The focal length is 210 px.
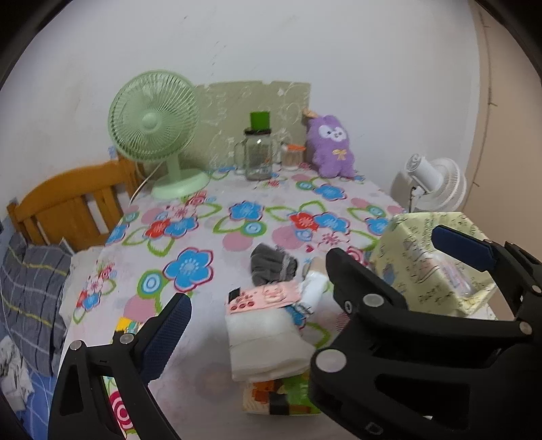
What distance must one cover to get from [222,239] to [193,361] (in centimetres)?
21.5

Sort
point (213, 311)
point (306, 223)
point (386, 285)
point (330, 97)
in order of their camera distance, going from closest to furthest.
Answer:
point (386, 285), point (213, 311), point (306, 223), point (330, 97)

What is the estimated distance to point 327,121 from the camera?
575mm

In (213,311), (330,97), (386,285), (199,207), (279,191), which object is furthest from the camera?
(330,97)

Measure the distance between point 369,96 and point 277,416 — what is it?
2.839 feet

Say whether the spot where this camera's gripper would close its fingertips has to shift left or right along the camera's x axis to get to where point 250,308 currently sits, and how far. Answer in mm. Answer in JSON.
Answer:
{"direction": "left", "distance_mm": 27}

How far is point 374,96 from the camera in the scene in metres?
0.568

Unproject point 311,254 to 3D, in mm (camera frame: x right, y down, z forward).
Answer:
(61, 28, 328)

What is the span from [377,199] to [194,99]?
496 millimetres

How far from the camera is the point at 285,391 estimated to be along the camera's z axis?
0.150m

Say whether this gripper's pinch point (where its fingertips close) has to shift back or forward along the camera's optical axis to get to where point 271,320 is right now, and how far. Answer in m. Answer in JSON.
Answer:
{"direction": "forward", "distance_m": 0.075}

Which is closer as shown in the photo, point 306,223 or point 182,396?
point 182,396

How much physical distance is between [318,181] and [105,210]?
29.69 inches

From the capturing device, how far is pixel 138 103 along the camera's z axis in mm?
289

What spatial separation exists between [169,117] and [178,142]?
6.6 centimetres

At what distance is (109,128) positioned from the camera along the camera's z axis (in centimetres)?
30.3

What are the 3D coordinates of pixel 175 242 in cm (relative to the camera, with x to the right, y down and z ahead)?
(-17.7, 1.1, 34.9)

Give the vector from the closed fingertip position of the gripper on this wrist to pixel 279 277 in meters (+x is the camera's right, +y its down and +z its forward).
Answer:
(0.009, 0.017, 0.134)

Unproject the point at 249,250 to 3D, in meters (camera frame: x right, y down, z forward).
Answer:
(-0.038, 0.023, 0.334)

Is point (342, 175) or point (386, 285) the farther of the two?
point (342, 175)

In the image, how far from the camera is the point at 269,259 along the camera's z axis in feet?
0.859

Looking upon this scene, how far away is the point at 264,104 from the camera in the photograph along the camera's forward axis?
548 millimetres

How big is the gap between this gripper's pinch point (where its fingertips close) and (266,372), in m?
0.083

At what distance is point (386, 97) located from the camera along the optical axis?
22.47 inches

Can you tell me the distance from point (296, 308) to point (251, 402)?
0.124 m

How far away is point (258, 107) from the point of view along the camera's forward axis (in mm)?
552

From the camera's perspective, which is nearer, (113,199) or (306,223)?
(306,223)
